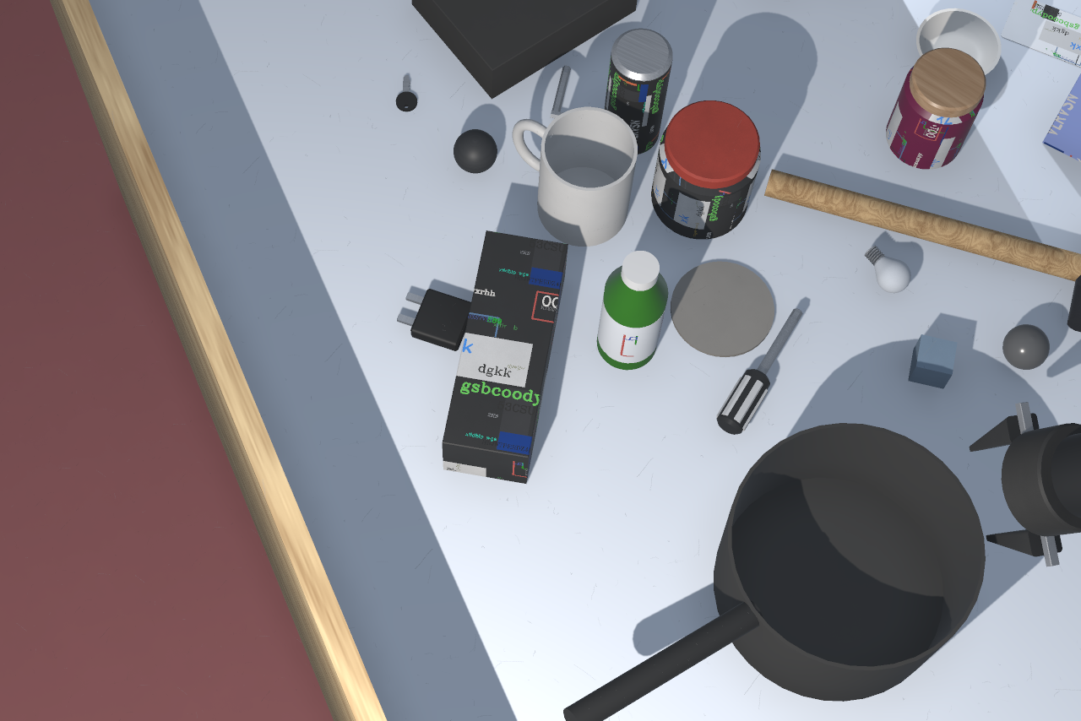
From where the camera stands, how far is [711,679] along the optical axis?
1.462m

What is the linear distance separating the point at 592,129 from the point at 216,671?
101.1 cm

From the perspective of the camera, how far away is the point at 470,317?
151.3 cm

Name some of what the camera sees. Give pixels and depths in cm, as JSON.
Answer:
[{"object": "cube", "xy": [932, 361], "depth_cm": 154.7}, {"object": "ball", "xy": [475, 151], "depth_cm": 160.9}]

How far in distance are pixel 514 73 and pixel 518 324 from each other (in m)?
0.278

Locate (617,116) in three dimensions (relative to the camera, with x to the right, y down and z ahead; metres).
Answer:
(0.067, -0.211, 1.552)

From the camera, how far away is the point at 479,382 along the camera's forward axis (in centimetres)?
149.0

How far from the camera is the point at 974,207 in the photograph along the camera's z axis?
5.399ft

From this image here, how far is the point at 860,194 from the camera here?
5.316 feet

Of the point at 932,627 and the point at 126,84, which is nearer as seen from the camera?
the point at 932,627

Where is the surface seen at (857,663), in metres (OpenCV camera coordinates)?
(0.258, 0.247, 1.467)

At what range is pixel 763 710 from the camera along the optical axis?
1.453 meters

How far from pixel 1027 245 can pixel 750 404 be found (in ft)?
0.980

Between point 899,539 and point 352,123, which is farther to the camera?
point 352,123

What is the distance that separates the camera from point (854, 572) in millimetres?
1498

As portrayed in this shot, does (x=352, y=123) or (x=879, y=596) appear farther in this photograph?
(x=352, y=123)

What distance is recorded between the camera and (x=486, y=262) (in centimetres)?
153.5

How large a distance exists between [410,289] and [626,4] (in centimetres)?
35.1
